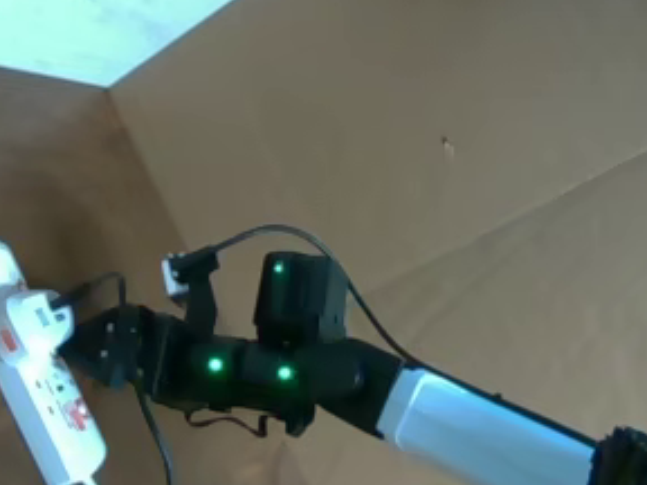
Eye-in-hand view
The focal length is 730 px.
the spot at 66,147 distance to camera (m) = 0.80
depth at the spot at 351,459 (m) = 0.93
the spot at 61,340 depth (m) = 0.56
